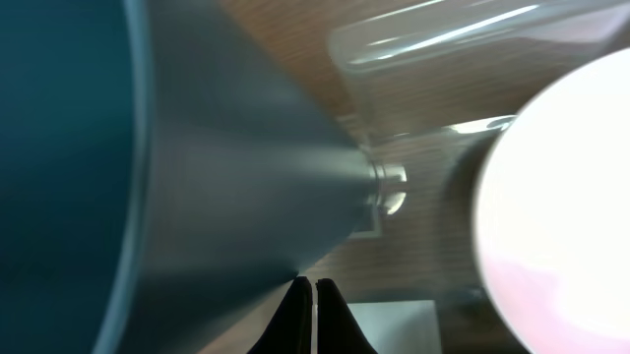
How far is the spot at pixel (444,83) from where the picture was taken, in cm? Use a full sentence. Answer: The spot at pixel (444,83) has a depth from the camera of 18.3 centimetres.
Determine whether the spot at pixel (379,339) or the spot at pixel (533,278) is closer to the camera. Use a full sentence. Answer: Of the spot at pixel (379,339) and the spot at pixel (533,278), the lower depth value goes to the spot at pixel (533,278).
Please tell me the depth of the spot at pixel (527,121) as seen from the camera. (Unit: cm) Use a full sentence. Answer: The spot at pixel (527,121) has a depth from the camera of 11.0 centimetres.
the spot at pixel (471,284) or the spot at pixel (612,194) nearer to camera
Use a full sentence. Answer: Comparing the spot at pixel (471,284) with the spot at pixel (612,194), the nearer to the camera is the spot at pixel (612,194).
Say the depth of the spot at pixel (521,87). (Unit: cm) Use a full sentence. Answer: In this image, the depth of the spot at pixel (521,87) is roughly 16.9 centimetres.
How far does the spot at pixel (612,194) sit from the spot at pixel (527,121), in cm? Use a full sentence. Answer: The straight-line distance between the spot at pixel (527,121) and the spot at pixel (612,194) is 3.5 centimetres.
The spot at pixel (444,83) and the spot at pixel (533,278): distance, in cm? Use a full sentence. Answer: Taking depth into account, the spot at pixel (444,83) and the spot at pixel (533,278) are 11.6 centimetres apart.
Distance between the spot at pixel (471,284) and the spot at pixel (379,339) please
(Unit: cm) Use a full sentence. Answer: Between the spot at pixel (471,284) and the spot at pixel (379,339), the distance is 6.3 centimetres.
